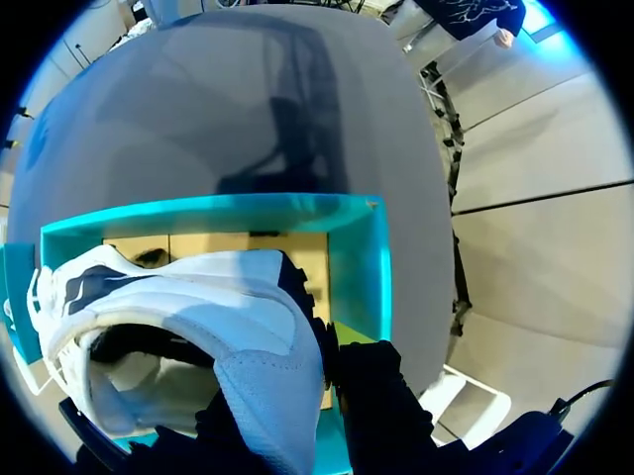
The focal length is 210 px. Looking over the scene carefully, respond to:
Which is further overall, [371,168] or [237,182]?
[371,168]

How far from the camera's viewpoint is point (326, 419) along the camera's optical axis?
0.24 m

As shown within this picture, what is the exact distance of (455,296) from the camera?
4.069 ft

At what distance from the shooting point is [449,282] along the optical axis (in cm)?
31.6

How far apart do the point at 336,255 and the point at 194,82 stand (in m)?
0.38

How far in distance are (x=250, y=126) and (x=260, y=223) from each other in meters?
0.17

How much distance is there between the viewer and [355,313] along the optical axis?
183mm

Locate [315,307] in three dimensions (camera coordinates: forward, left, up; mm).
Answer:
(262, 0, -84)

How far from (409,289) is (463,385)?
1.18 m

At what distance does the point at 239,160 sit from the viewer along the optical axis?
255 mm

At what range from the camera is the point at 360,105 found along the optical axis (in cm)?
29.7

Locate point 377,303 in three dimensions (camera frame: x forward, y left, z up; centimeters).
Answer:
(14.0, -4.4, -4.3)

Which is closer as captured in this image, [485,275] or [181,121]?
[181,121]

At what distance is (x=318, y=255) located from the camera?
26.5 centimetres

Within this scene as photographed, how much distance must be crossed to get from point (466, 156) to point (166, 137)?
1.63 m

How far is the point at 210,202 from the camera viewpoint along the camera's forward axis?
0.12 m

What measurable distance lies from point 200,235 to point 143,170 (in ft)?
0.50

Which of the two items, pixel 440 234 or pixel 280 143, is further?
pixel 440 234

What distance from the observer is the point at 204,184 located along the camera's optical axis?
0.24 m

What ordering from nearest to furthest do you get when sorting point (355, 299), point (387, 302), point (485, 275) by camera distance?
point (387, 302), point (355, 299), point (485, 275)

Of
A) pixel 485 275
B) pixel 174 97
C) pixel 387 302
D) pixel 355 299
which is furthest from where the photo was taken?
pixel 485 275

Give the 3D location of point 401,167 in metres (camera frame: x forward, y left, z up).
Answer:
(0.304, -0.140, 0.121)
